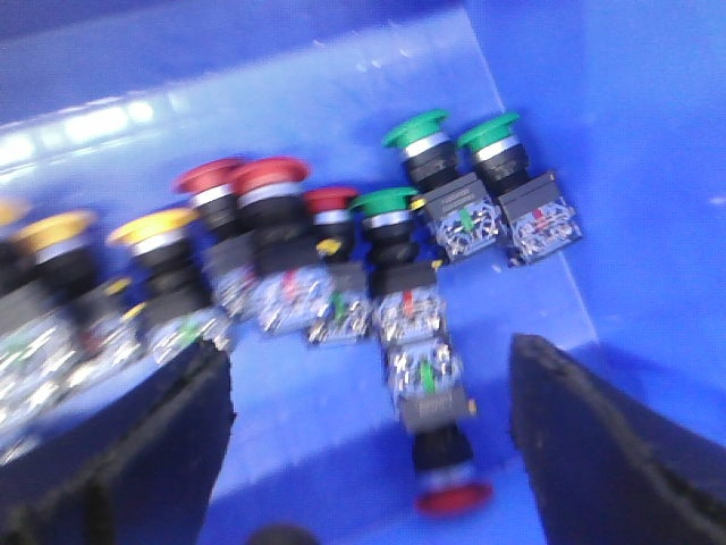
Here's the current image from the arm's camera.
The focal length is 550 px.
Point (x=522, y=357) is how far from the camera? 11.0 cm.
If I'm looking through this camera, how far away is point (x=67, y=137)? 28.7 cm.
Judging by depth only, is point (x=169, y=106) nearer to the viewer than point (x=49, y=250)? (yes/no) No.
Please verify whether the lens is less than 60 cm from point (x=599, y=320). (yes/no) Yes.
